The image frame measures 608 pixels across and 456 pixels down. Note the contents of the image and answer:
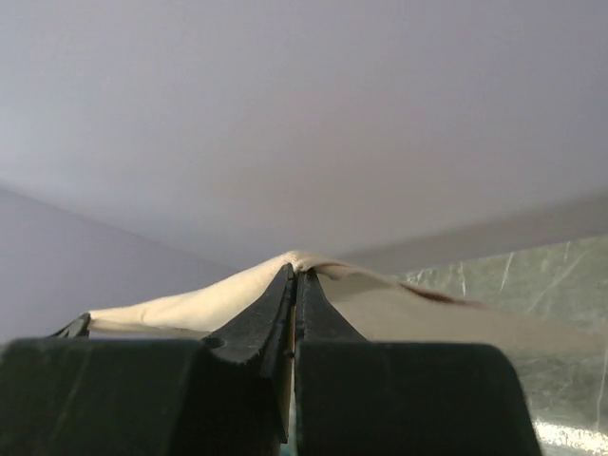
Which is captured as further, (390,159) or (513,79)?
(390,159)

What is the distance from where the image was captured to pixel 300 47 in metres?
0.323

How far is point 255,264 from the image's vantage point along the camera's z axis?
929 millimetres

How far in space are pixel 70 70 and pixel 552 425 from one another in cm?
70.8

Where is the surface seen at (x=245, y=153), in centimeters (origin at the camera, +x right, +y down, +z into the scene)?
(-8.7, -9.6, 49.1)

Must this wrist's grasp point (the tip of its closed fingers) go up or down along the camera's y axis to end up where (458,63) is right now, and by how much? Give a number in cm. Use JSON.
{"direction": "up", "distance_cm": 15.3}

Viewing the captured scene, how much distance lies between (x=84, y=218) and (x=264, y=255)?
1.395ft

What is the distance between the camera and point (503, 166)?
413mm

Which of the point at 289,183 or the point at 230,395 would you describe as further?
the point at 289,183

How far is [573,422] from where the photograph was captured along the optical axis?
17.41 inches

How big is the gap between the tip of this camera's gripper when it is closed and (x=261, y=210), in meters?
0.498

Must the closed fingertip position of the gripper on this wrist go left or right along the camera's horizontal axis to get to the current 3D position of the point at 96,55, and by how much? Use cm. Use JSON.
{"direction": "left", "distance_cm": 21.8}

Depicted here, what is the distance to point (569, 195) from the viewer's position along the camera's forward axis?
17.17 inches

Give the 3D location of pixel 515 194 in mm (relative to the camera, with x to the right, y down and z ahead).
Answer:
(250, -39, 455)

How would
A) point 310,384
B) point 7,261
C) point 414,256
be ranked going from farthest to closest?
point 7,261 → point 414,256 → point 310,384

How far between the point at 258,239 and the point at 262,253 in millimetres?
78

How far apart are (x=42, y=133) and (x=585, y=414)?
0.816 metres

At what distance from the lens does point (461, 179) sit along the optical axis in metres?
0.448

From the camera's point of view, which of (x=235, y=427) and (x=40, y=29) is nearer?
(x=235, y=427)

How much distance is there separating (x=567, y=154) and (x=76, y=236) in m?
0.921

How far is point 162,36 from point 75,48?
11.2cm

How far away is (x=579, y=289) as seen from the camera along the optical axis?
491 mm

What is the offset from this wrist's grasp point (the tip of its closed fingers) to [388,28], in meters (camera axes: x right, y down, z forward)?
(0.065, -0.174, 0.143)

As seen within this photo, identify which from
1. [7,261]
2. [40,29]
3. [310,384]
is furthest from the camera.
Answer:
[7,261]

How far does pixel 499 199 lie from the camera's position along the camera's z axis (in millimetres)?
473

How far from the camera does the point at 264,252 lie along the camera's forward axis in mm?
831

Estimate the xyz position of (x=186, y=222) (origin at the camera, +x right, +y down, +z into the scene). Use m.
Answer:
(-0.256, -0.007, 0.762)
